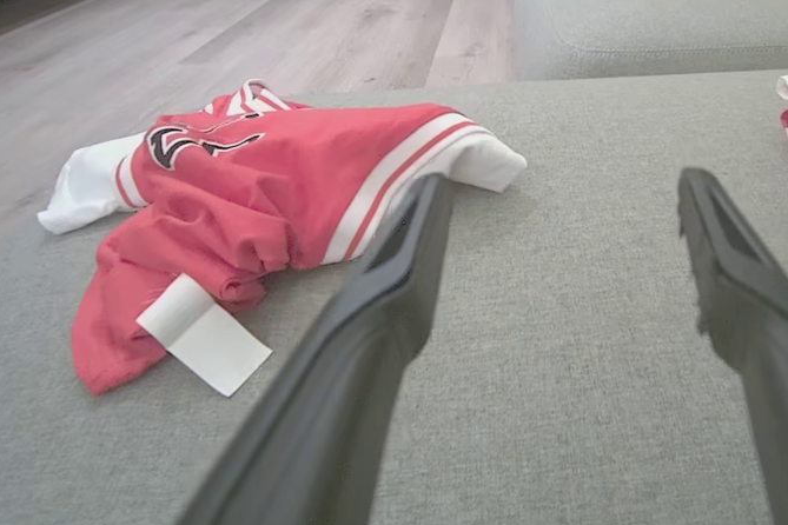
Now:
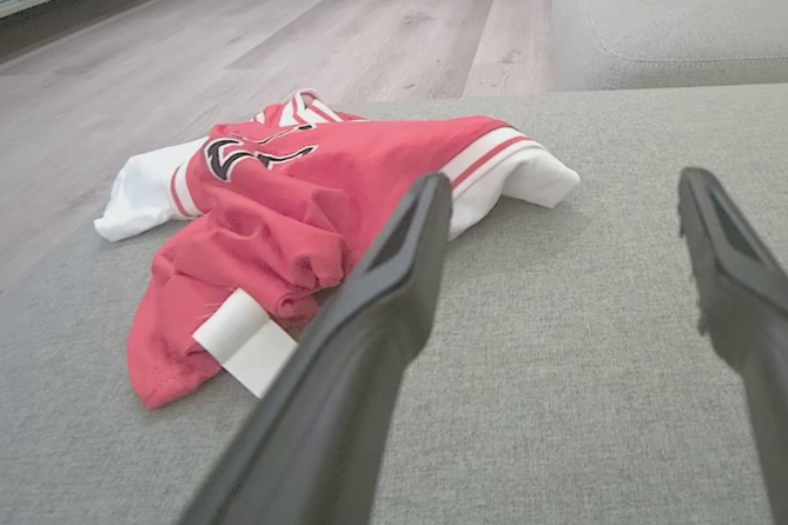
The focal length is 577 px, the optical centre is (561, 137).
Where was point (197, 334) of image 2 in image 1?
[141, 319]
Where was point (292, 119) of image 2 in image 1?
[240, 108]
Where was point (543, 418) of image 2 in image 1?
[485, 390]
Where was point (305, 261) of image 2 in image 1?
[249, 245]
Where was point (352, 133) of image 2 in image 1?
[299, 121]
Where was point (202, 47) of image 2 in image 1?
[153, 42]
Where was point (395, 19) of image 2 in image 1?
[355, 12]
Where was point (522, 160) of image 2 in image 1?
[468, 145]
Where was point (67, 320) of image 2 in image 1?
[10, 312]
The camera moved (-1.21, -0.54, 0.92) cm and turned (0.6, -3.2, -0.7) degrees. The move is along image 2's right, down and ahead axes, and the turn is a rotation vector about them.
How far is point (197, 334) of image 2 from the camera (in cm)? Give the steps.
Same point in image 1: (141, 319)
Lens distortion: too large to triangulate
Estimated depth ≈ 23.1 cm
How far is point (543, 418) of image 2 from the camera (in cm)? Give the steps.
Same point in image 1: (485, 390)
Lens distortion: small
Corrected for the turn = (485, 390) rotated by (-0.6, 3.2, 0.7) degrees = (514, 395)
Shift in x = 514 - 543 = -29 px
Pixels from centre = 514 - 561 = -47 px
Depth = (focal length × move right - pixels from centre × move ahead) / shift = (577 × (-1.21) - (-47) × 0.92) / (-29) = (-698.17 - (-43.24)) / (-29) = -654.93 / (-29) = 22.6 cm
